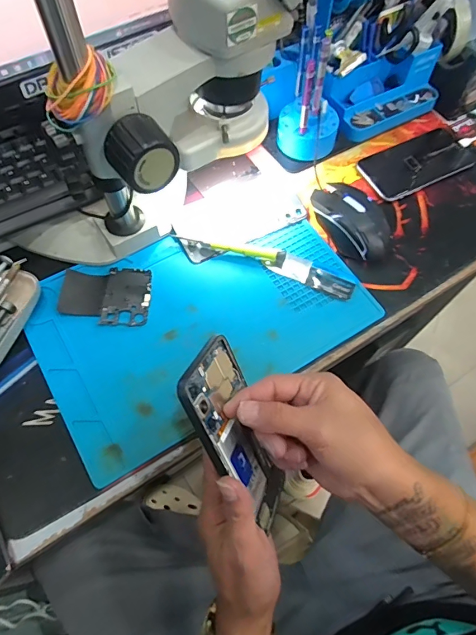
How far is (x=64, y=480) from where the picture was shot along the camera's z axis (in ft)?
1.22

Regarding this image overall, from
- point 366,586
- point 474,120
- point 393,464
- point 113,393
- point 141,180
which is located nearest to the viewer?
point 393,464

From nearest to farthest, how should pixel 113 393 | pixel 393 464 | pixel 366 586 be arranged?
pixel 393 464 → pixel 113 393 → pixel 366 586

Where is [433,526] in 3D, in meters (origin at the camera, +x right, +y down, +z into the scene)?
(0.144, 0.154, 0.305)

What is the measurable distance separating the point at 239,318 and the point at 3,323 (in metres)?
0.24

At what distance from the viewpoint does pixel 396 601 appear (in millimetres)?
428

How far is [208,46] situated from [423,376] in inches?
19.85

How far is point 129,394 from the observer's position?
41.3cm

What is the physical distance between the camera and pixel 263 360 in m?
0.44

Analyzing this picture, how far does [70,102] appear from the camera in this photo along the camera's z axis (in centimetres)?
32.2

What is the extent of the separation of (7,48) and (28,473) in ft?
1.27

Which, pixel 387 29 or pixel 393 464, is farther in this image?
pixel 387 29

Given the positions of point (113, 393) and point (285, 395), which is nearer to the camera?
point (285, 395)

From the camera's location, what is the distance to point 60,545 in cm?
55.6

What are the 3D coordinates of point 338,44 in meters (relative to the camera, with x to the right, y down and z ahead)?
(0.127, -0.343, 0.535)

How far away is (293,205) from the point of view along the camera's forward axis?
0.52m

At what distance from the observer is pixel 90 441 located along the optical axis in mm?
385

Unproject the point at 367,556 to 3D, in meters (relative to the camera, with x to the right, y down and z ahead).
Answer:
(0.154, 0.284, 0.490)

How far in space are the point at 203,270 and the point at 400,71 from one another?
0.39 meters

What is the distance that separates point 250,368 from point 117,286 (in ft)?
0.56

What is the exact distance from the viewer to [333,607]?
0.44 meters

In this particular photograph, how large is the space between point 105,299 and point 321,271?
0.24 meters
